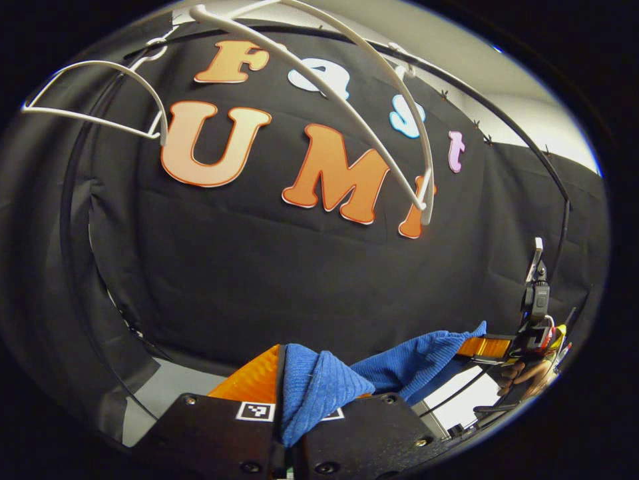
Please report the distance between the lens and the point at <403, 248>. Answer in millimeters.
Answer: Roughly 831 mm.
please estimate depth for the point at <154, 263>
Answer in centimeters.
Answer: Roughly 57.2 cm.
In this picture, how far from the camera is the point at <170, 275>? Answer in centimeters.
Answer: Roughly 60.6 cm.
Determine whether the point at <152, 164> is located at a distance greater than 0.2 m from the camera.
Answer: Yes.
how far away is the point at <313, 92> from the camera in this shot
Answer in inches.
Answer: Roughly 21.1 in.
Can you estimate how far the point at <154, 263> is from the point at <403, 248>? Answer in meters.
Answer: Roughly 0.956 m.
